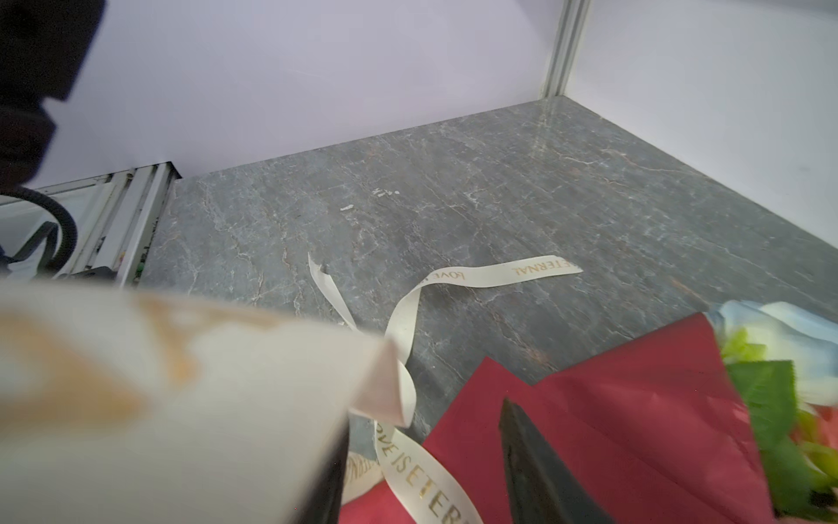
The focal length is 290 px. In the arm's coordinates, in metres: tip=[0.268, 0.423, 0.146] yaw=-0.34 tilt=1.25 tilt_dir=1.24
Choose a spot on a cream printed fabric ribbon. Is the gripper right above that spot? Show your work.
Cream printed fabric ribbon: pixel (432, 495)
Spot straight below the gripper: (426, 477)
Gap right in the picture ≈ 0.003 m
Gap up in the picture ≈ -0.008 m
Picture right, in the arm's axes = (cos(yaw), sin(yaw)) = (cos(-0.34), sin(-0.34)) = (0.943, -0.333)
Picture up, in the arm's axes = (-sin(yaw), cos(yaw)) = (0.333, 0.943)
Move = gap right * picture right + gap up * picture up = 0.003 * (0.943, -0.333) + (-0.008) * (0.333, 0.943) = (0.000, -0.009) m
New position = tip + move = (0.268, 0.423) + (0.000, -0.009) = (0.268, 0.414) m
Distance to move = sqrt(0.000^2 + (-0.009)^2) = 0.009 m
Lined up (within 0.02 m)? 0.009 < 0.02, so yes
